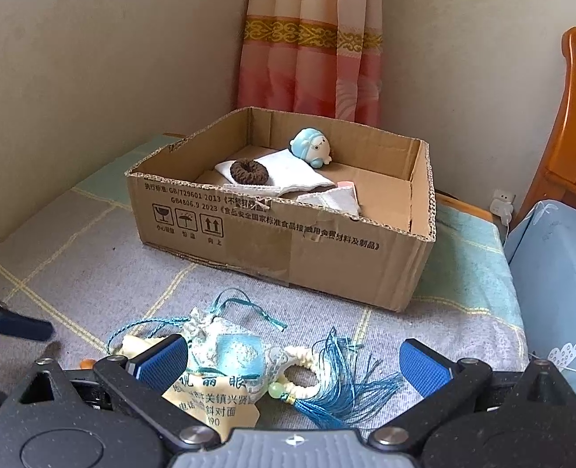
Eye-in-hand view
* **camera-nearest of the surface at column 383, row 255 and the pouch at column 235, row 351:** The pouch at column 235, row 351
* **spatial distance the surface at column 513, row 84 to the pouch at column 235, row 351:** 117.8 cm
* **the surface at column 513, row 84 camera distance:** 83.6 cm
* **estimated 3D distance, the surface at column 201, row 358 to the surface at column 353, row 204:** 20.0 cm
* **camera range to the surface at column 138, row 170:** 27.1 cm
* **est. distance the surface at column 467, row 319 to the surface at column 383, row 255:** 10.8 cm
